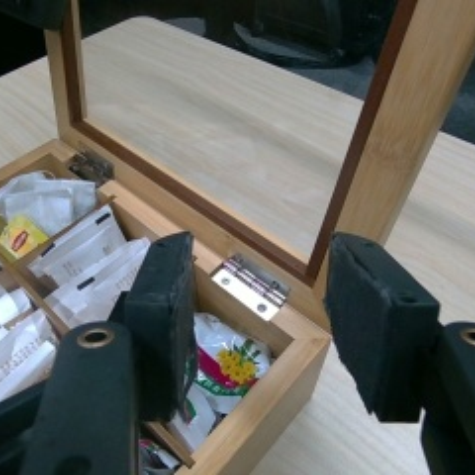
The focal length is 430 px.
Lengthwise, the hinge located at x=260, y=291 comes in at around 4 centimetres.
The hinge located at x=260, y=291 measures 2 centimetres across.
